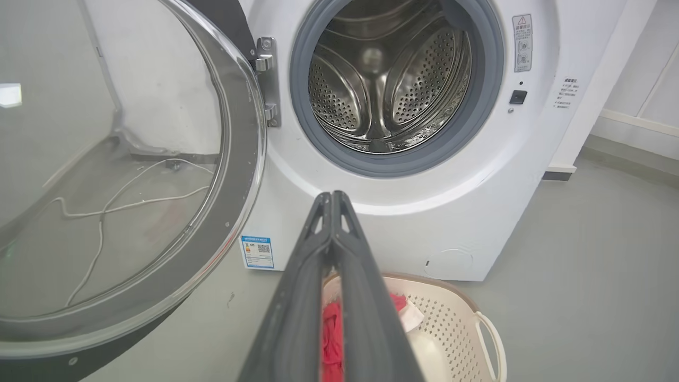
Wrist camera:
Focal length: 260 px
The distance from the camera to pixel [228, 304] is 61.0 cm.
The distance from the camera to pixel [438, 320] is 53.0 cm.
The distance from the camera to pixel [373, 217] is 54.9 cm.
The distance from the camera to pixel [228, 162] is 33.7 cm.
